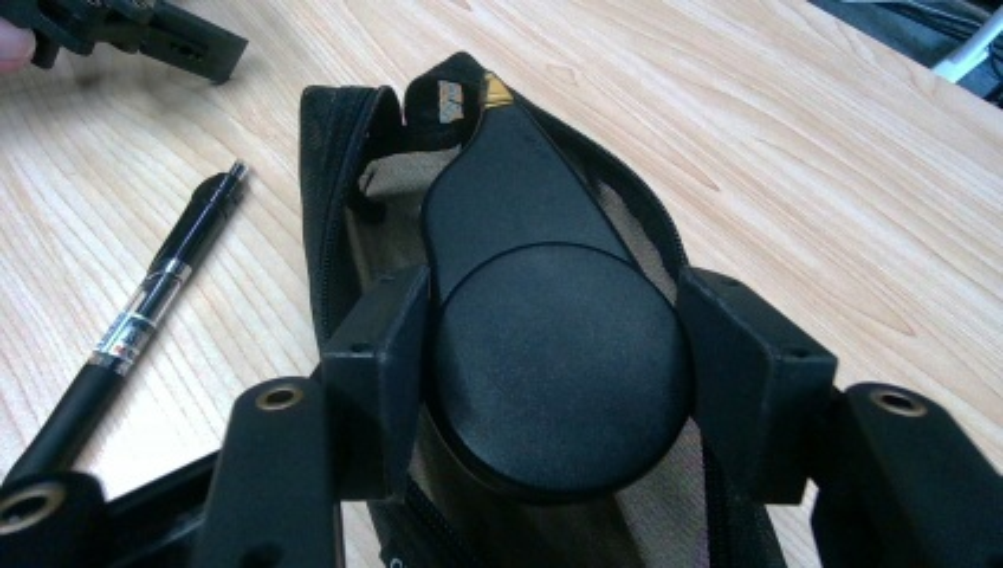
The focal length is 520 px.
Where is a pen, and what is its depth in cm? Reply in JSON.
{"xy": [50, 455], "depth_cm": 15.0}
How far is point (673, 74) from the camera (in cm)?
28.4
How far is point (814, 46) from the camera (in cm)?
31.1
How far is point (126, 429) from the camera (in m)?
0.163
